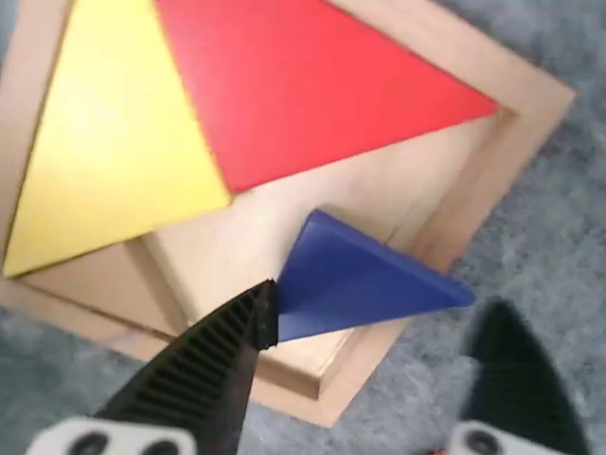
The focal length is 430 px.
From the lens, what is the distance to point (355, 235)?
10.7cm

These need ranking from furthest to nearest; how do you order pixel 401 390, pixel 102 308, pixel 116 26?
pixel 401 390, pixel 102 308, pixel 116 26

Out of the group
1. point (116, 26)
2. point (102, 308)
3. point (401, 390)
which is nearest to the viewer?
point (116, 26)

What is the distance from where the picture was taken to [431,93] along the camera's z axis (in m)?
0.101

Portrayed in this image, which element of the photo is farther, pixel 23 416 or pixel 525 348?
pixel 23 416

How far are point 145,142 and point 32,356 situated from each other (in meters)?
0.091

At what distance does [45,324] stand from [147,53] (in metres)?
0.094

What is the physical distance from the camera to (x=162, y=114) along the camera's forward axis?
101 millimetres

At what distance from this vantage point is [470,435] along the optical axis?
0.073 meters

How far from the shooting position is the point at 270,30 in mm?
95

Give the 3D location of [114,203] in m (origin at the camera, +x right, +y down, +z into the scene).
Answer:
(-0.051, -0.006, 0.110)

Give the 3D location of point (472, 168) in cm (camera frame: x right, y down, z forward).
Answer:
(4.1, -1.5, 11.0)

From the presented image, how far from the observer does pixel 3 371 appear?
0.474 feet

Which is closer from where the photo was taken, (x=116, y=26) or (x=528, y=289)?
(x=116, y=26)

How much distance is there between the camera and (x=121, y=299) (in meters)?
0.121

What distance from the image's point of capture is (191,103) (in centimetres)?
10.1

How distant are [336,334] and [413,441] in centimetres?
5.7

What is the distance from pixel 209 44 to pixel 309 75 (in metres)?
0.023

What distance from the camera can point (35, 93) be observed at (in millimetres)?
100

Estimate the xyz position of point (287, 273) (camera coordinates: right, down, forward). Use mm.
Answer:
(-7, 13, 117)

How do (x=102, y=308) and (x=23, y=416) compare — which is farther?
(x=23, y=416)

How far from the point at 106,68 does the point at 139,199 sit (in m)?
0.031

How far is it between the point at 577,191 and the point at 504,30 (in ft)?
0.161
